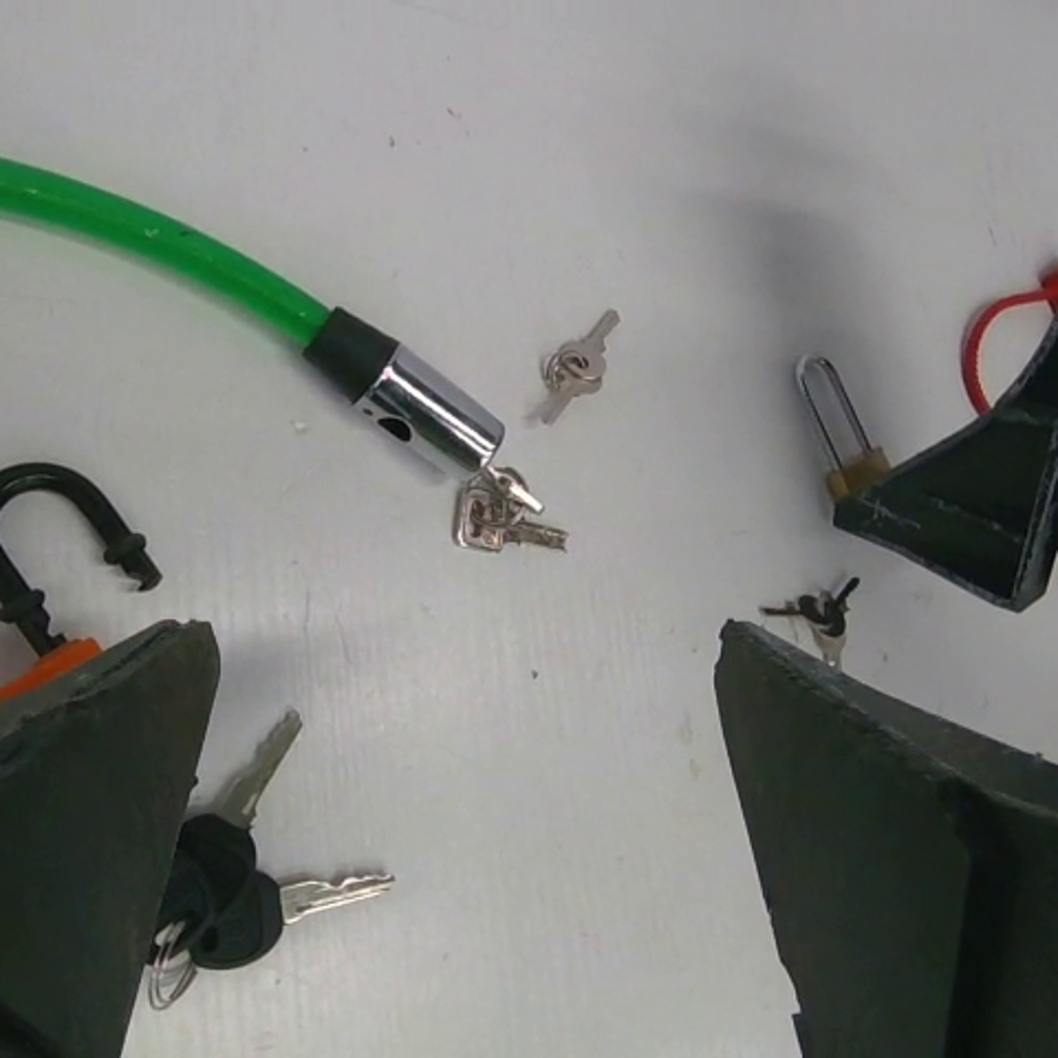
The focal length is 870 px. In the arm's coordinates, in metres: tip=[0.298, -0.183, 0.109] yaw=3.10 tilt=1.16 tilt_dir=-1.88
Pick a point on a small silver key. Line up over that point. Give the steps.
Small silver key: at (309, 893)
Spot straight below the gripper: (281, 667)
Gap right in the image ≈ 0.010 m
Gap up in the image ≈ -0.058 m
Image right, in the arm's axes = (cos(yaw), sin(yaw)) = (cos(3.10), sin(3.10)) = (-0.999, 0.042)
Image up, in the arm's axes = (-sin(yaw), cos(yaw)) = (-0.042, -0.999)
Move = gap right × image right + gap up × image up = 0.010 × (-0.999, 0.042) + (-0.058) × (-0.042, -0.999) = (-0.008, 0.058) m
Goal = tip + move = (0.298, -0.183) + (-0.008, 0.058) = (0.290, -0.125) m
Length of the move = √((-0.008)² + 0.058²) = 0.059 m
Lined up before moving (within 0.02 m)? 0.059 ≥ 0.02, so no
